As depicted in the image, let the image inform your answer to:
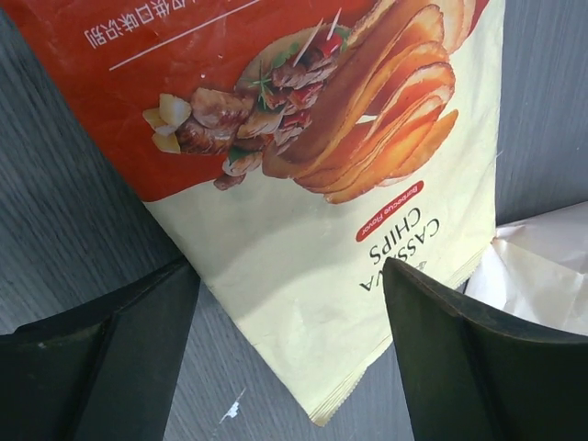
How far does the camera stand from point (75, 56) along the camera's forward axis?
0.284 feet

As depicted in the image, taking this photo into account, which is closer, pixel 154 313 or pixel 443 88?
pixel 154 313

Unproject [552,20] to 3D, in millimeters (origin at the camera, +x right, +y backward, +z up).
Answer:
(166, -228, 129)

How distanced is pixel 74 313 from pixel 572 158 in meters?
0.407

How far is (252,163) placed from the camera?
126mm

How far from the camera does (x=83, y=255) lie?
0.402ft

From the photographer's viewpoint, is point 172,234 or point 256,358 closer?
point 172,234

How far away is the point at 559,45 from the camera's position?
0.244 meters

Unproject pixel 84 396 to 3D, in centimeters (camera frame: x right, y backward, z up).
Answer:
(-4.0, -6.8, -3.4)

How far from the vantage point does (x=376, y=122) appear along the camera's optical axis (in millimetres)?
150

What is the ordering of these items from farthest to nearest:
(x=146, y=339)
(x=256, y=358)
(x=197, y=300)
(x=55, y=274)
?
(x=256, y=358) > (x=197, y=300) > (x=55, y=274) > (x=146, y=339)

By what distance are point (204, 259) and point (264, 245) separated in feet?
0.083

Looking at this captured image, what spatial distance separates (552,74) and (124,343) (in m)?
0.312

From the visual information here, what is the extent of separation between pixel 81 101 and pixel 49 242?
50 millimetres

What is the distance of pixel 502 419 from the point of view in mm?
68

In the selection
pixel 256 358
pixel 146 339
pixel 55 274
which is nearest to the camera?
pixel 146 339

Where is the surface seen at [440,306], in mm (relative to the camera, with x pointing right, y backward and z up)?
(37, -91, -22)

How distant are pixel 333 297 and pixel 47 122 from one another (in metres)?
0.141

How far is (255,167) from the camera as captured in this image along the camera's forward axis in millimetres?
128

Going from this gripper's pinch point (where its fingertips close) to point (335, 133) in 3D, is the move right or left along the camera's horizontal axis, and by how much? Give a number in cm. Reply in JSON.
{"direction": "right", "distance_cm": 1.9}

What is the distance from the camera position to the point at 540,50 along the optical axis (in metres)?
0.233

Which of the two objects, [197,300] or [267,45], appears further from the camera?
[197,300]

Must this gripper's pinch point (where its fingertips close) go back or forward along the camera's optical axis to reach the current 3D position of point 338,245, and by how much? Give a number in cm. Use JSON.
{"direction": "forward", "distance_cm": 2.4}

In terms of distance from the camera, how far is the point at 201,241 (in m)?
0.128

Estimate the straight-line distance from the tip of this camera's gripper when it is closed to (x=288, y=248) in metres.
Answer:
0.008

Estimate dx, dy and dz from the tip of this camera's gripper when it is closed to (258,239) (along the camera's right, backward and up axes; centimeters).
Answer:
(-1.2, 0.7, 1.0)

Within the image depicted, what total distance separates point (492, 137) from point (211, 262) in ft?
0.610
